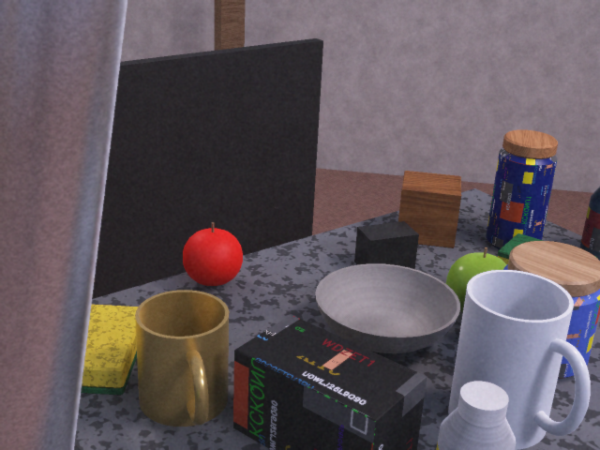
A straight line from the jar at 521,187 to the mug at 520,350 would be 0.340 m long.
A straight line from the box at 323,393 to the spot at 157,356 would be 0.133 m long.
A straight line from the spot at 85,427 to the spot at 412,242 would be 0.394 m long.
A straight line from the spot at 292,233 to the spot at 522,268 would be 0.766 m long.
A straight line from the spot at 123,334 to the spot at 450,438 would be 0.307 m long.
